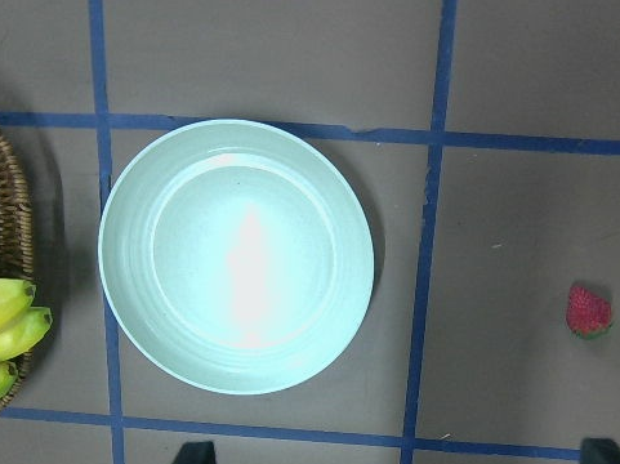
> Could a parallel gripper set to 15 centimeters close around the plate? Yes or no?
No
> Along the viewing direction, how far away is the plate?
~44.3 centimeters
